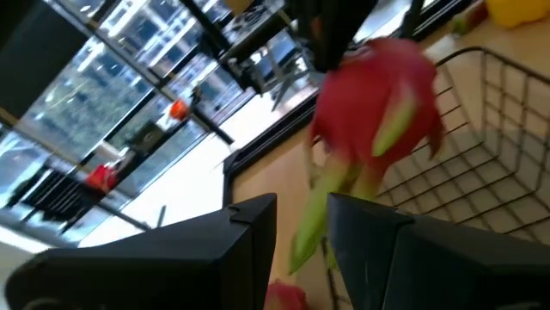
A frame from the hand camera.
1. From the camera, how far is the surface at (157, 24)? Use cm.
295.6 centimetres
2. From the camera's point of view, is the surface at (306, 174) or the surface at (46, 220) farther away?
The surface at (46, 220)
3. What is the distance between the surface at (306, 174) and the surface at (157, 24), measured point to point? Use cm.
311.5 centimetres
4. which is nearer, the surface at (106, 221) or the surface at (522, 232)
The surface at (522, 232)
